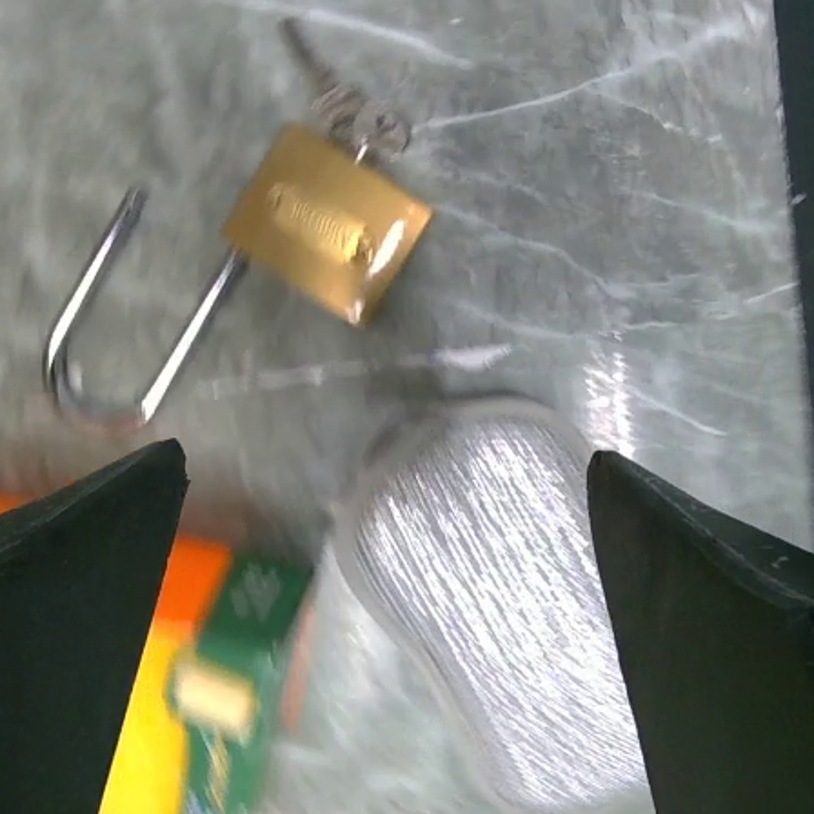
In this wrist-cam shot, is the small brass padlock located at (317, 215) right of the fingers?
no
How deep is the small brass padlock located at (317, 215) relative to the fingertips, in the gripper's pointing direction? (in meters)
0.104 m
